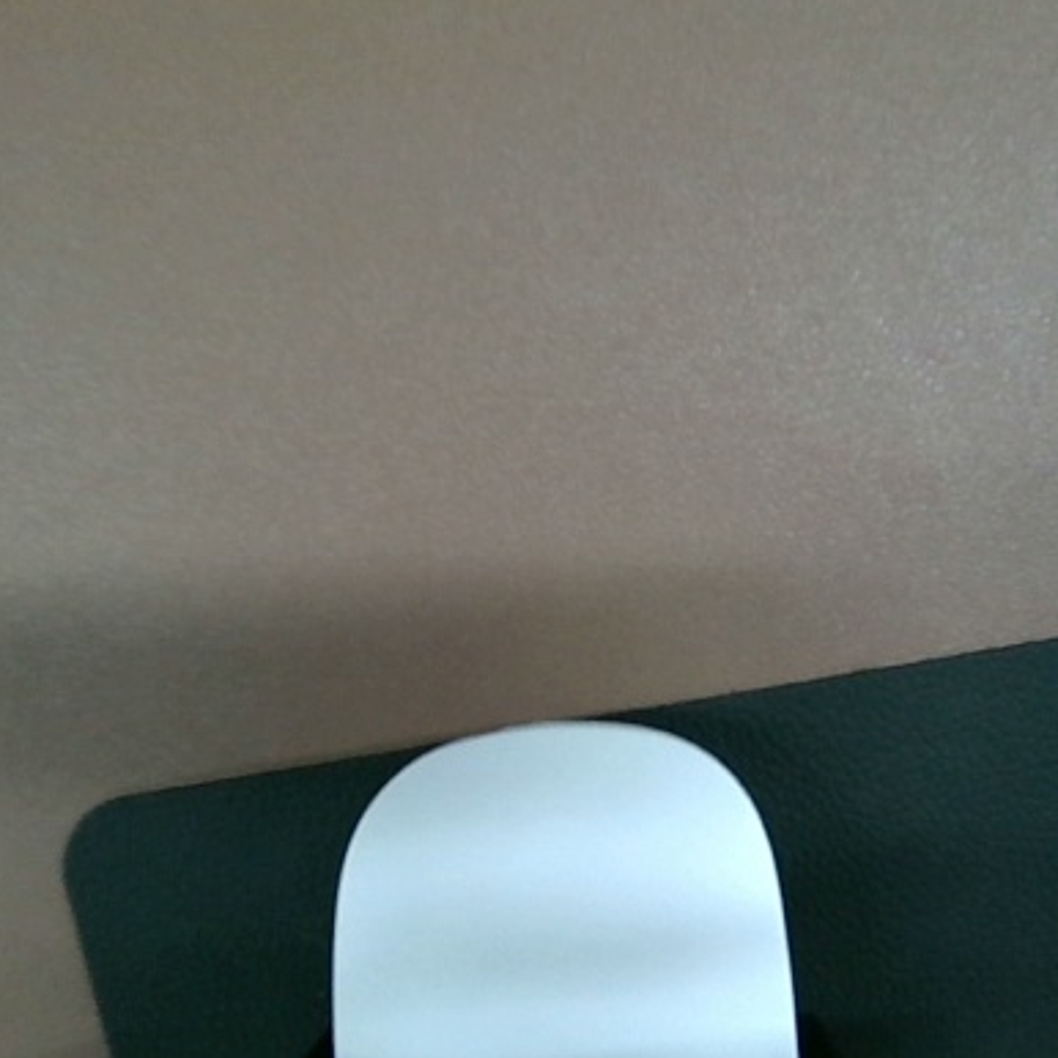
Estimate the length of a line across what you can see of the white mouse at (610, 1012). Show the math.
Actual span ≈ 6.3 cm
Edge pixels: (333, 1012), (796, 1012)
Span in the image = 796 − 333 = 463 px
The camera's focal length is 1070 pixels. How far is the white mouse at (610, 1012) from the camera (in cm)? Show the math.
Distance from the camera = focal length × actual span ÷ span in the image = 1070 × 6.3 ÷ 463 = 14.6 cm
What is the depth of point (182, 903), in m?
0.154
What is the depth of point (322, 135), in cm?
13.9
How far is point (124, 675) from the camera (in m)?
0.149
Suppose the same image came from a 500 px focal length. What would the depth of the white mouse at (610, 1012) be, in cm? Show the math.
Distance from the camera = focal length × actual span ÷ span in the image = 500 × 6.3 ÷ 463 = 6.8 cm
